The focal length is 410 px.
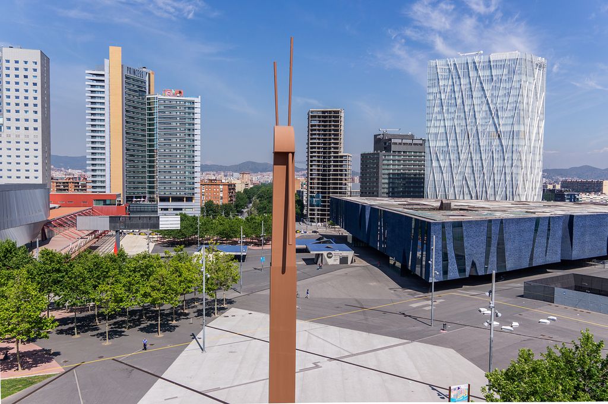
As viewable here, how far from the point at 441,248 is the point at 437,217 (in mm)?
5194

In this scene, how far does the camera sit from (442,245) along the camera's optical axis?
191 feet

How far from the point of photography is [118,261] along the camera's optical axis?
48.9 metres

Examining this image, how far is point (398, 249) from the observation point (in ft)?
224

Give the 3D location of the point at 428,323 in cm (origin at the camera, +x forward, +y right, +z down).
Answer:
(4469, 1349, 1311)

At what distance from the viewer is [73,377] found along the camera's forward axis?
31.0 m

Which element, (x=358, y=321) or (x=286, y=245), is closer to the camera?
(x=286, y=245)

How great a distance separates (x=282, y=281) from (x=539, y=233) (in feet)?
213

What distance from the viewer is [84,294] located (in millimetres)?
40375

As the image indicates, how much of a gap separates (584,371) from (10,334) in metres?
38.1

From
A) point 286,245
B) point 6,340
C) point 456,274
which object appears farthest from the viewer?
point 456,274

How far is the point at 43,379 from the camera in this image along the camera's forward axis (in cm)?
3070

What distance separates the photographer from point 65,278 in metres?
41.4

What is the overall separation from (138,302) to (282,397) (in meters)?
28.2

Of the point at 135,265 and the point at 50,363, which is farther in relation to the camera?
the point at 135,265

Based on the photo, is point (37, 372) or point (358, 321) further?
point (358, 321)

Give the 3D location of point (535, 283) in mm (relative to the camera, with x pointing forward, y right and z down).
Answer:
(57125, 31914, 11184)

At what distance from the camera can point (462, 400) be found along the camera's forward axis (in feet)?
88.2

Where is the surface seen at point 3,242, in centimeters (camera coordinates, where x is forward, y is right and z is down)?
(5666, -4108, 557)

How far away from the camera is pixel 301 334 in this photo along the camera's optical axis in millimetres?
41094

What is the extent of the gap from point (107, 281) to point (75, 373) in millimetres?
10945

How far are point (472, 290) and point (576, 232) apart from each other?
27.9 meters

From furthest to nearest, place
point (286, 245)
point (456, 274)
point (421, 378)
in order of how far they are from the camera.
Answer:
1. point (456, 274)
2. point (421, 378)
3. point (286, 245)
